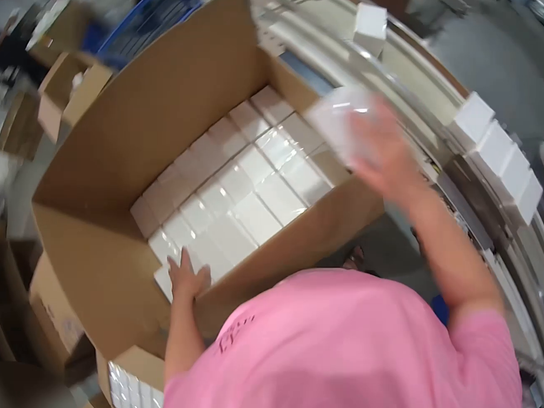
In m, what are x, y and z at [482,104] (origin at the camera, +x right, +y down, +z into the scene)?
(0.442, -0.229, 0.377)

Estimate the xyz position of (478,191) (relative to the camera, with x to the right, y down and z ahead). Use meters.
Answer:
(0.466, -0.037, 0.440)

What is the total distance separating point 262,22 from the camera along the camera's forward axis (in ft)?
1.880

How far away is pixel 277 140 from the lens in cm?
68.8

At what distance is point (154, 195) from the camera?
72.4 cm

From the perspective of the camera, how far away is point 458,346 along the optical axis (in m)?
0.182

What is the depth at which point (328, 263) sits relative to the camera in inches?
47.64

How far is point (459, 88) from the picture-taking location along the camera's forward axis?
449 millimetres

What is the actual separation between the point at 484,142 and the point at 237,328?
538mm

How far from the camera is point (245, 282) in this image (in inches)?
20.00

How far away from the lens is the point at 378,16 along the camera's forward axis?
425 mm

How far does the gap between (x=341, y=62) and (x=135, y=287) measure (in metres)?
0.766

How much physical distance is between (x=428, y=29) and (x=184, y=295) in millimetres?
2273

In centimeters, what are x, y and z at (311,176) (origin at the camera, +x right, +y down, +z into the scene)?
(9.0, -6.4, 58.4)

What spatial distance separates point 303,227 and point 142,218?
0.523 m

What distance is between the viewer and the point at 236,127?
706 mm
